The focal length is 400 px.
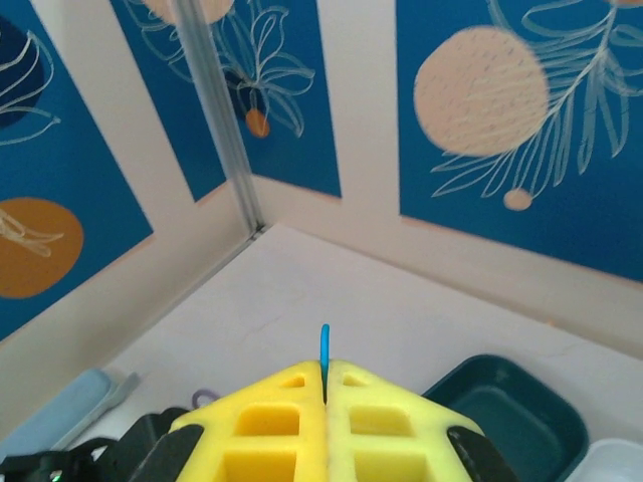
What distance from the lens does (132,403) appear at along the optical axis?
0.643 m

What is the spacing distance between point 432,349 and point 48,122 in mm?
690

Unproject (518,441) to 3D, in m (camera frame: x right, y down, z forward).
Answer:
(0.262, 0.264, 0.514)

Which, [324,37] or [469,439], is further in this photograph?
[324,37]

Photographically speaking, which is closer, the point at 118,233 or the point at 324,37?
the point at 324,37

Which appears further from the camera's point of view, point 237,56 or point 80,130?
point 237,56

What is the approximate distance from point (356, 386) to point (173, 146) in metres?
0.777

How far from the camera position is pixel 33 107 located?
0.565 metres

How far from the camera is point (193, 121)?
0.786m

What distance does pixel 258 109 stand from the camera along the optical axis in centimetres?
76.9

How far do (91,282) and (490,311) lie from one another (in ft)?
2.328

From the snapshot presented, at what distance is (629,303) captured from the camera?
55.3 cm

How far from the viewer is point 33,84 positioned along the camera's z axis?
0.557 metres

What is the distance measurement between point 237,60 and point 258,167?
0.753 feet

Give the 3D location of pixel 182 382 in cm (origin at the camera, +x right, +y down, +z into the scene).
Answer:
(-23.1, 23.8, 66.2)

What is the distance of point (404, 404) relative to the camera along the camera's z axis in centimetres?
7.1

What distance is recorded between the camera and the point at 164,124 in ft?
2.420

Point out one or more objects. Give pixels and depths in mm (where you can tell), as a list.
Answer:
- teal bin [517,417]: 538 mm
- blue cable [325,347]
